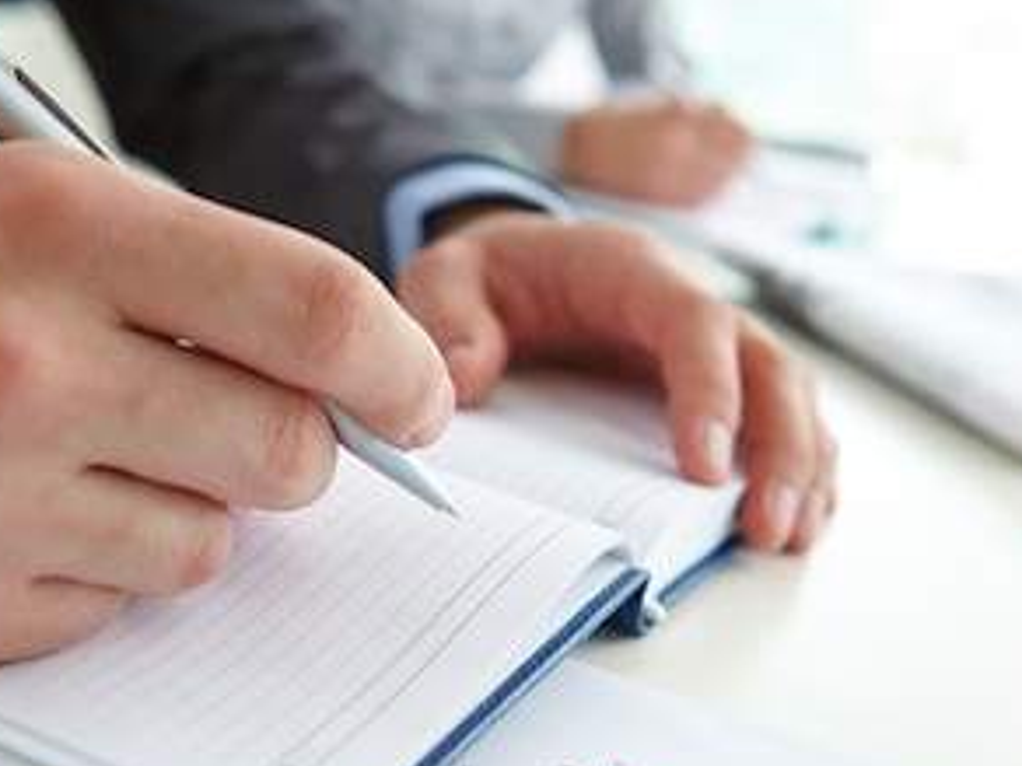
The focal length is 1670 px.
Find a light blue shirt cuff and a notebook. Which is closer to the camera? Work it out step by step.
Light blue shirt cuff: at (456, 194), depth ≈ 56.4 cm
Notebook: at (267, 659), depth ≈ 28.8 cm
Comparison: 28.8 < 56.4
Closer to the camera: notebook
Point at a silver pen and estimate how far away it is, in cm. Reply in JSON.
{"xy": [47, 120], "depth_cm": 30.7}
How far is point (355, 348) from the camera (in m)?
0.28
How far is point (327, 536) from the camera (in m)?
0.33
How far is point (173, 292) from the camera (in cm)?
27.0
